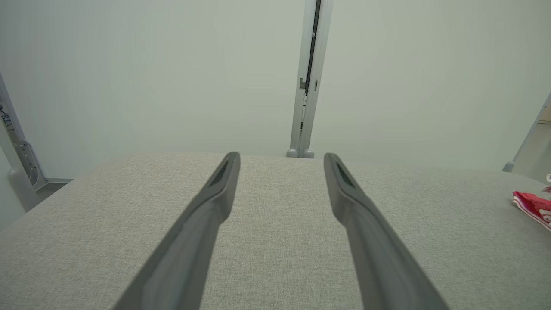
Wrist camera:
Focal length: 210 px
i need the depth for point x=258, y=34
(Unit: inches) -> Somewhere near 25.6 in.
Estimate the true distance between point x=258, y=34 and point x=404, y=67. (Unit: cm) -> Best guess: 50.1 cm.
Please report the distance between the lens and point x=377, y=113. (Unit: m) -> Around 0.772 m.
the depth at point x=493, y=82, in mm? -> Maybe 739 mm.
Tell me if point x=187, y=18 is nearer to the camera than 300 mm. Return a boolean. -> False
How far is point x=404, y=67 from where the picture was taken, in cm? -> Looks like 70.6 cm.
